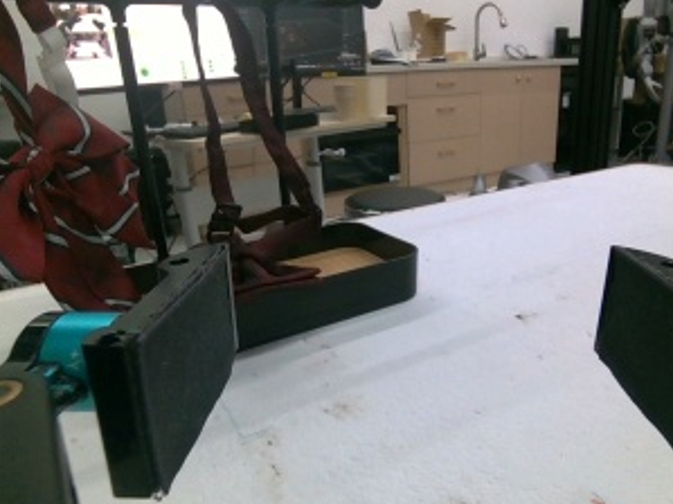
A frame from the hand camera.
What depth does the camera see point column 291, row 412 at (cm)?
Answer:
21.7 cm
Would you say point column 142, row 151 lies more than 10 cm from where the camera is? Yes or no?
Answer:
yes
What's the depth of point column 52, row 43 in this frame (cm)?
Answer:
26.4 cm
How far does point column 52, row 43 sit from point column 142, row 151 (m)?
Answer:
0.071 m
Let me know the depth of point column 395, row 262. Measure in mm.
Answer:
298 mm
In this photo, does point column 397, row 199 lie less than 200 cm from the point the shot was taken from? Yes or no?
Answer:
yes
